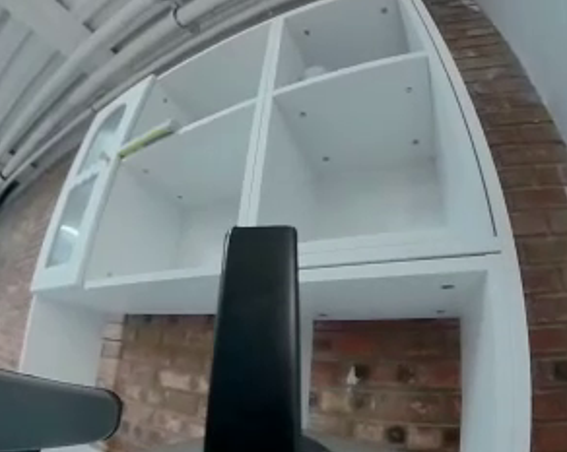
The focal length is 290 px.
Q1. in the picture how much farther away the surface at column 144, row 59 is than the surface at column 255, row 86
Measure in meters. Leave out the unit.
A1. 0.555

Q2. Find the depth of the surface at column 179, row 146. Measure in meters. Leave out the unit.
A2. 0.616

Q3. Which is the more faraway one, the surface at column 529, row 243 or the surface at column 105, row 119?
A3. surface at column 105, row 119

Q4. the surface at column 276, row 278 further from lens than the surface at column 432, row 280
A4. no

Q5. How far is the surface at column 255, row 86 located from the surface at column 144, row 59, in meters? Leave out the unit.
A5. 0.961

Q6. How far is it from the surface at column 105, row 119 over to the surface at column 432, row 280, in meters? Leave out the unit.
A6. 0.980

